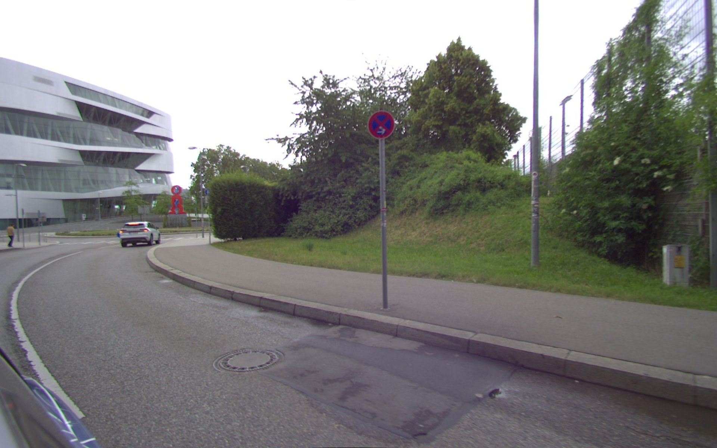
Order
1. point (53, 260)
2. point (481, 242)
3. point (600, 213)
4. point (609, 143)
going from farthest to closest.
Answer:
1. point (53, 260)
2. point (481, 242)
3. point (600, 213)
4. point (609, 143)

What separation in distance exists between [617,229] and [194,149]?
3386 cm

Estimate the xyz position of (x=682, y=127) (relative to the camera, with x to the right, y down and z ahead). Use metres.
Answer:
(6.70, -1.87, 7.58)

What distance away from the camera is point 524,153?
83.8 ft

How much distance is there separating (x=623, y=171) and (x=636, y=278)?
3083mm

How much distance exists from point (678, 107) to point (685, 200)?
1.79m

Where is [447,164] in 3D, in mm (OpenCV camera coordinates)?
(4738, -2846, 18681)

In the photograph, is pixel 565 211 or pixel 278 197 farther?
pixel 278 197

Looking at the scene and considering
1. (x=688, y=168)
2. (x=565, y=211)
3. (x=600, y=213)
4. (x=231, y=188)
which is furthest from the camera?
(x=231, y=188)

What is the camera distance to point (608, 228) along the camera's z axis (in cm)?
939

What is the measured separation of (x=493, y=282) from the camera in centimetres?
730

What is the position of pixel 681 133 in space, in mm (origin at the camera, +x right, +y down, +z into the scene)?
(6649, -1767, 7541)

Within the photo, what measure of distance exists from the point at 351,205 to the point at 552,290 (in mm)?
16552

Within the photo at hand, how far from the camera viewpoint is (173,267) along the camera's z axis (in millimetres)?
12012

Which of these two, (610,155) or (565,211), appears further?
(565,211)

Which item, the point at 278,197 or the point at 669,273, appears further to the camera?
the point at 278,197

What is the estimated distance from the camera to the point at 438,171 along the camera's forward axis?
19.6 metres

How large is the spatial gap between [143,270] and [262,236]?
449 inches

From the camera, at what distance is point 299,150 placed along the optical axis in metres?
26.8

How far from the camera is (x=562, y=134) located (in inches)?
624

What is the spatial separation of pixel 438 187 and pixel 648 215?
9067 millimetres

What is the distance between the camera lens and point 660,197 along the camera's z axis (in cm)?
829

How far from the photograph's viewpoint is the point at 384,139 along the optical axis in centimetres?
561
